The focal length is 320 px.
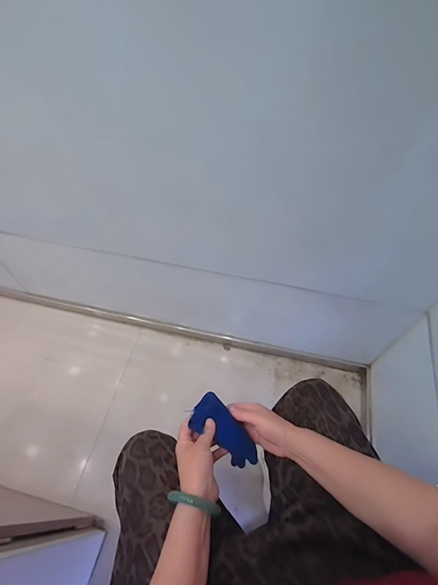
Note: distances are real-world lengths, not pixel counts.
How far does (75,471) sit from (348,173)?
1056 millimetres

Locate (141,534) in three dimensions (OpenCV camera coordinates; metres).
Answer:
(-0.105, 0.327, 0.423)

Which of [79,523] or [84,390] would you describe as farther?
[84,390]

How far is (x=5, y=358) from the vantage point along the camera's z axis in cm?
101.8

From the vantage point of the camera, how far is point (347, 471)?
416 mm

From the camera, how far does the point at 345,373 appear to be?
101.0 cm

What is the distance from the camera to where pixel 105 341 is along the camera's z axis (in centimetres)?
110.2

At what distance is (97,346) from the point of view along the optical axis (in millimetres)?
1095

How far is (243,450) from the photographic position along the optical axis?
1.590 feet

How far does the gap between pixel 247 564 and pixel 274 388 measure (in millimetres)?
635

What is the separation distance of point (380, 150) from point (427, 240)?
0.725ft

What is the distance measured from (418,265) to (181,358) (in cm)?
72.7

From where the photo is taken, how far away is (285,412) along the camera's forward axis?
21.84 inches

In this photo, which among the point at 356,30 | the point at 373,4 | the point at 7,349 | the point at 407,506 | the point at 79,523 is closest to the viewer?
the point at 407,506

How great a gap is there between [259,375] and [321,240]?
0.463m

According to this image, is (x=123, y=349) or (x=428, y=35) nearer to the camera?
(x=428, y=35)

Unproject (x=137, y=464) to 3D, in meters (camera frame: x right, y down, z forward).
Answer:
(-0.124, 0.261, 0.479)

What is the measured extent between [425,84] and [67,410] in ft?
3.839

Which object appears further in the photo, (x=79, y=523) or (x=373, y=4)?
(x=79, y=523)

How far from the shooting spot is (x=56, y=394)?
1013mm

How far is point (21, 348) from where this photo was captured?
1.041 meters

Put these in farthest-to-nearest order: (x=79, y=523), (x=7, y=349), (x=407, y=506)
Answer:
1. (x=7, y=349)
2. (x=79, y=523)
3. (x=407, y=506)

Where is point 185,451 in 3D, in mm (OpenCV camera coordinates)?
(-46, 222, 438)
